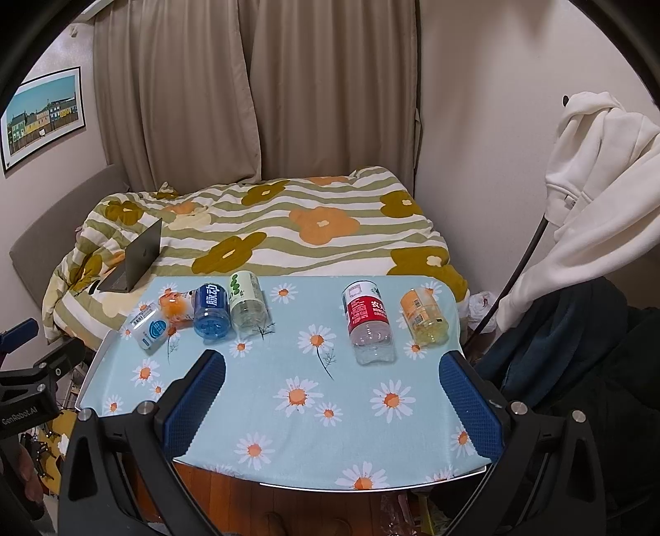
Query: Say whether the spot at (x=408, y=204) sits closer to the lens than the spot at (x=295, y=447) does.
A: Yes
B: No
Result: B: No
Query: Say whether the spot at (x=175, y=176) sits closer to the lens than the spot at (x=269, y=389) does.
A: No
B: Yes
Result: A: No
Query: Say whether the spot at (x=449, y=135) sits closer to the lens than the spot at (x=439, y=452) does.
A: No
B: Yes
Result: A: No
Query: Please estimate how far the spot at (x=295, y=447) lies from the spot at (x=325, y=458).
A: 4 centimeters
B: 3 centimeters
Result: A: 4 centimeters
Query: The spot at (x=175, y=176) to the spot at (x=449, y=135), how far?
A: 260 centimeters
B: 176 centimeters
Result: B: 176 centimeters
Query: The spot at (x=408, y=204) from the spot at (x=439, y=452), distance?
A: 467 centimeters
B: 49 centimeters
C: 220 centimeters
D: 104 centimeters
Result: D: 104 centimeters
